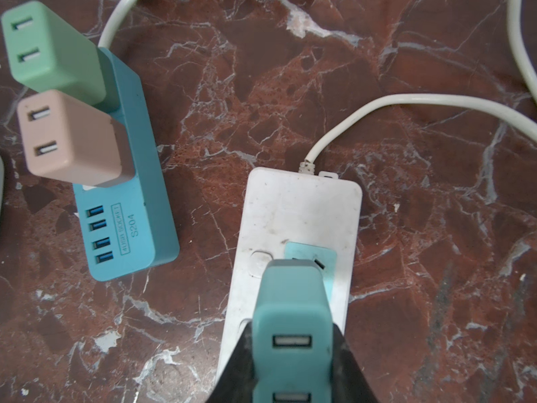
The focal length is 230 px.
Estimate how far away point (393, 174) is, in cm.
18.1
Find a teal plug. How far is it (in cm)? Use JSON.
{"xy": [291, 318], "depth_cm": 7.1}
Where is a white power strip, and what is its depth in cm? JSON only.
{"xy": [300, 210], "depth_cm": 15.3}
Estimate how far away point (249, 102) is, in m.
0.193
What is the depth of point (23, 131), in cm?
11.9
